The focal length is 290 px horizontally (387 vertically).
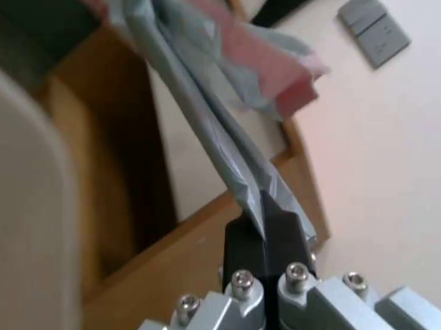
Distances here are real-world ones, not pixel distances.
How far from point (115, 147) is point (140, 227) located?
15.3 centimetres

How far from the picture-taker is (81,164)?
0.556 m

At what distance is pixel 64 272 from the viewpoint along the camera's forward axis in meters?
0.198

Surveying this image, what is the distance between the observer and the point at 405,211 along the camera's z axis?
522 millimetres

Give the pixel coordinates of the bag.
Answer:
(195, 87)

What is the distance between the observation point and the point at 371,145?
1.922 ft

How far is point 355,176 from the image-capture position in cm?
58.2

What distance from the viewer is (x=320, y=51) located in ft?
2.331

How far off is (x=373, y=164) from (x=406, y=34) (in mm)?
258

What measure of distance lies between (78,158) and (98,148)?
7.1cm

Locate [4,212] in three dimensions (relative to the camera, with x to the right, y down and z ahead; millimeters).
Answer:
(-156, 26, 217)

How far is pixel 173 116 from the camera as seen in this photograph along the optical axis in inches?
15.78

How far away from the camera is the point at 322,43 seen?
0.715 meters

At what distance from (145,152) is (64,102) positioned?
0.781 feet

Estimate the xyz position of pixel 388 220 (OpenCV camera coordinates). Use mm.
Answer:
(328, 82, 530)

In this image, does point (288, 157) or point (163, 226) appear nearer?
point (288, 157)

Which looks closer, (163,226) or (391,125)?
(391,125)

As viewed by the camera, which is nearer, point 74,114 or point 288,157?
point 288,157
